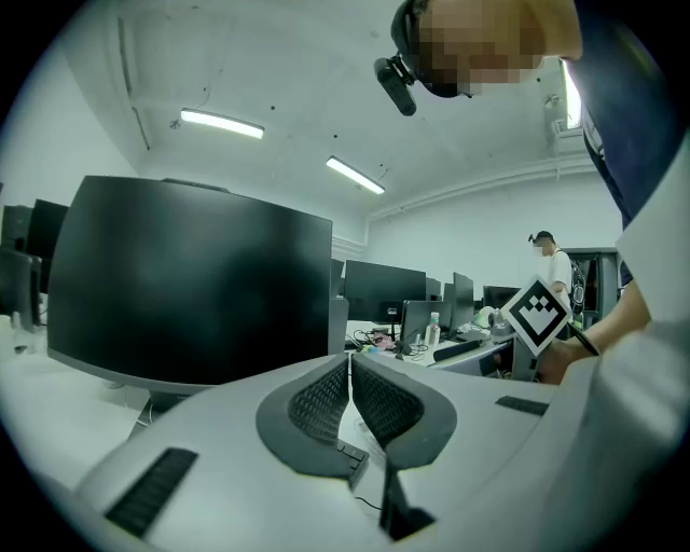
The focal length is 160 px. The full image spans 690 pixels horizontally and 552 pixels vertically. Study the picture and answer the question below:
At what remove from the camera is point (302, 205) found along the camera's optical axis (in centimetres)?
329.1

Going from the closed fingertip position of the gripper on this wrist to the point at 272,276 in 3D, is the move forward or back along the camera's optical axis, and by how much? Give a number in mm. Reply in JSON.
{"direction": "forward", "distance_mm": 136}

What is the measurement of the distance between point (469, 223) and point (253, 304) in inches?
129.79

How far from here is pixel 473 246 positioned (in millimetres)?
2301

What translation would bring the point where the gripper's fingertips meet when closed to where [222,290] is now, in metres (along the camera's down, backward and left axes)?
(-0.030, -0.091, 0.185)

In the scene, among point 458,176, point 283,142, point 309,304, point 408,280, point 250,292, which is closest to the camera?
point 250,292

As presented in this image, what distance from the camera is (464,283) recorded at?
0.933 metres

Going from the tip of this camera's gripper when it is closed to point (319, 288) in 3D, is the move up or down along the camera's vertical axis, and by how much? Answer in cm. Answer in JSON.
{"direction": "up", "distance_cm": 2.9}

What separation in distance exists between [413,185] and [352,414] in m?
3.987

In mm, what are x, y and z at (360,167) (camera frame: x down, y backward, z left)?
(-2166, -2925, -301)

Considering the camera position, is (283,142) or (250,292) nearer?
(250,292)

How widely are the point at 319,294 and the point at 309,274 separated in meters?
0.041

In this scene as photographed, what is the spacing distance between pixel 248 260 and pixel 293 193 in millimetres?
3530

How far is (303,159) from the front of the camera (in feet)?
8.935

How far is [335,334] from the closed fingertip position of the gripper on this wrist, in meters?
0.484

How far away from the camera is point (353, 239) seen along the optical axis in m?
4.031

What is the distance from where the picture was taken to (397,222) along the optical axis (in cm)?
358.8

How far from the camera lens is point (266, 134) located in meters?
2.050

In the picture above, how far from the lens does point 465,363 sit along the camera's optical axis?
0.434 ft

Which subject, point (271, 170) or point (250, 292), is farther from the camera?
point (271, 170)

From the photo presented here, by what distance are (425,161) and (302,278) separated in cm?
340.7

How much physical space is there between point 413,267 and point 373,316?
2.540m

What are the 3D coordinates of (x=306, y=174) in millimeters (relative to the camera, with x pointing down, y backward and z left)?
(-2178, -3133, 841)

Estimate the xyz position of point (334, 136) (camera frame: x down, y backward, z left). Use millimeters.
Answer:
(-2303, -2215, 181)

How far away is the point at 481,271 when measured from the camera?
2175mm

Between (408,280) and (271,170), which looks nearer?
(408,280)

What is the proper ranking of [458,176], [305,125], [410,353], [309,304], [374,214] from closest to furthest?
1. [309,304]
2. [410,353]
3. [305,125]
4. [458,176]
5. [374,214]
